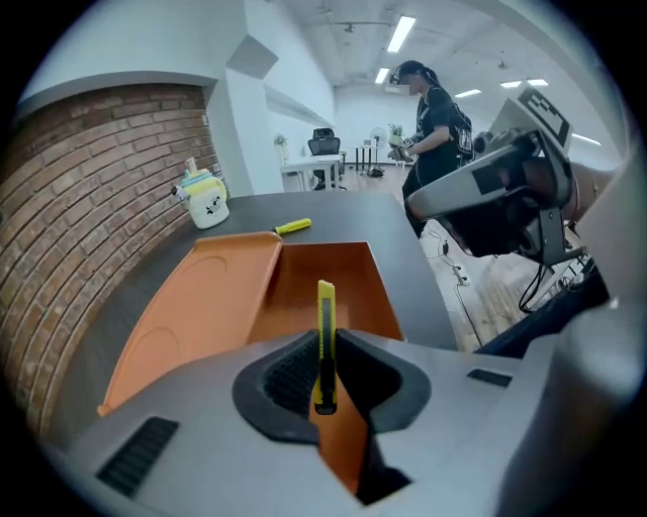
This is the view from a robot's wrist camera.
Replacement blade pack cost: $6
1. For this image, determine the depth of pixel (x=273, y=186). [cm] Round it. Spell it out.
One hundred eight centimetres
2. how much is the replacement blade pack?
The replacement blade pack costs $6.
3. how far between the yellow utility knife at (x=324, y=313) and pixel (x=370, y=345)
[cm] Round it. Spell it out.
Four centimetres
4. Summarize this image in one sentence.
A gripper holds a yellow and black utility knife above an orange box on a dark table, with a person standing in the room behind.
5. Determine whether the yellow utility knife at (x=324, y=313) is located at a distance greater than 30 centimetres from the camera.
No
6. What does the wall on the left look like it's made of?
Brick
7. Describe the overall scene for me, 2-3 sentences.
This is a wide-angle view from a gripper in a bright white room with a brick wall on the left. The gripper is working at a dark table with an open orange box and a white container with a face on it. A person in dark clothes and a cap stands further back, near white tables and an office chair.
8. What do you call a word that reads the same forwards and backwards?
A palindrome
